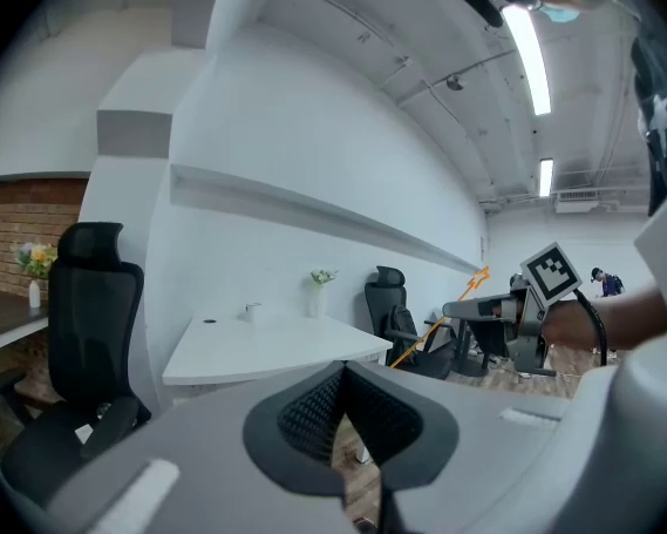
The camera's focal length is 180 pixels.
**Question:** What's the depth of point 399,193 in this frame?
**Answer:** around 1.46m

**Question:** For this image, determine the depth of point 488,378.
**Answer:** around 1.40m

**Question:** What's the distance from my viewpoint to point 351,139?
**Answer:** around 1.17m

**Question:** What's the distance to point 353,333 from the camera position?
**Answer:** around 0.85m

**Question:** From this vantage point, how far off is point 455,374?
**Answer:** around 1.61m

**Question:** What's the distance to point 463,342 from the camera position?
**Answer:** around 1.78m

